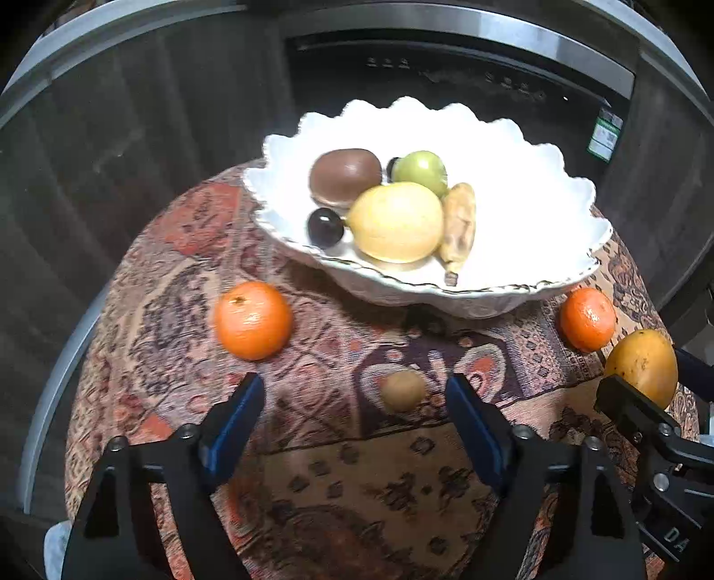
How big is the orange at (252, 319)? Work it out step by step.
True span ≈ 4.6 cm
Endpoints: (232, 288), (275, 354)
Span in the image = √((275 - 232)² + (354 - 288)²) = 79 px
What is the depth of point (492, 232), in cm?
20.8
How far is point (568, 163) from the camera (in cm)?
30.0
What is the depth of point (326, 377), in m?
0.15
